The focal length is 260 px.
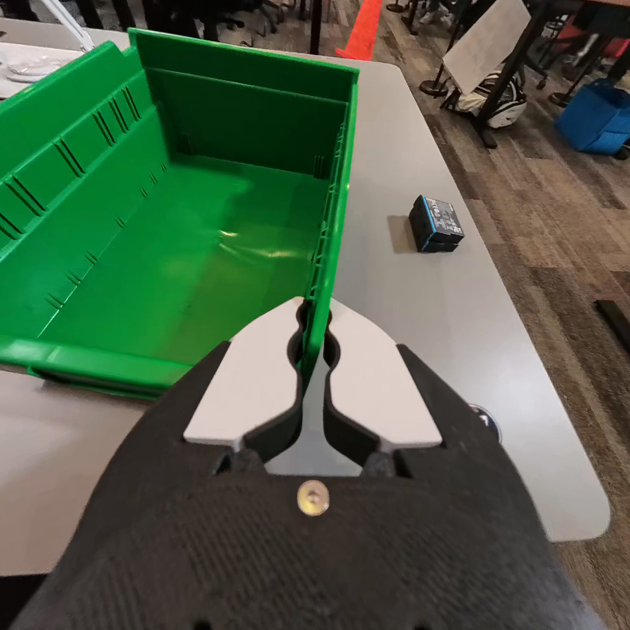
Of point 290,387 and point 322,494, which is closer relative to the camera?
point 322,494

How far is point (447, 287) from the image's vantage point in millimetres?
254

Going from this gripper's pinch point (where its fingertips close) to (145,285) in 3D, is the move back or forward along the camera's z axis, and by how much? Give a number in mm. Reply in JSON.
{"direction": "forward", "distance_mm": 73}

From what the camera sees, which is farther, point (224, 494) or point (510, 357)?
point (510, 357)

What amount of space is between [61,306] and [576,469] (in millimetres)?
389

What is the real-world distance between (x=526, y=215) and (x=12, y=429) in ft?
6.667

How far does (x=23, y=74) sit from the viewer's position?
361 millimetres

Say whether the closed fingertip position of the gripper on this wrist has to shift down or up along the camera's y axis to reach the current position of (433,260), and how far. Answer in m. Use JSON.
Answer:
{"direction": "up", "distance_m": 0.049}

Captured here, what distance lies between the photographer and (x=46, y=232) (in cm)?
18.4

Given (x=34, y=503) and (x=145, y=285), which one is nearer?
(x=34, y=503)

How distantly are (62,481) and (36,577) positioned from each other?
0.043 meters

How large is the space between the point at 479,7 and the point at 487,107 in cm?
261.7

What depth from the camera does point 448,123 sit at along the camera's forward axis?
198.6cm

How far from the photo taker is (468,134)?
6.345ft

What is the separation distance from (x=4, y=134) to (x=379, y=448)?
0.852 ft

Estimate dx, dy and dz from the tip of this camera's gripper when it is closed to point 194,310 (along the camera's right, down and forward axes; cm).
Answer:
(-9.7, 0.4, 6.6)

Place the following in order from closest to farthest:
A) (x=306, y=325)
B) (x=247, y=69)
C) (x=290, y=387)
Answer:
(x=290, y=387), (x=306, y=325), (x=247, y=69)

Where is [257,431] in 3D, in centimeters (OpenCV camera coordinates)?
(-1.4, 2.9, 6.6)

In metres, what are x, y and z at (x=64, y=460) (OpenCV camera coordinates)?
(-0.149, 0.087, 0.157)

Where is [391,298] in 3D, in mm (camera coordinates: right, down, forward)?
(70, -15, 241)

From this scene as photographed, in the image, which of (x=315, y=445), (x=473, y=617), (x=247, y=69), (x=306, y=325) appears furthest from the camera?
(x=247, y=69)

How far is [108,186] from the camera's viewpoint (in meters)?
0.225

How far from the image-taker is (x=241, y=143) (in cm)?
29.8

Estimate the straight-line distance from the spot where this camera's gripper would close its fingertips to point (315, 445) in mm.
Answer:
98

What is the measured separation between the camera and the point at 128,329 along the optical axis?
0.651ft

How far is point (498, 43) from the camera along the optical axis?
173.3 cm

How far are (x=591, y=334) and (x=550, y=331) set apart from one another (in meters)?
0.184
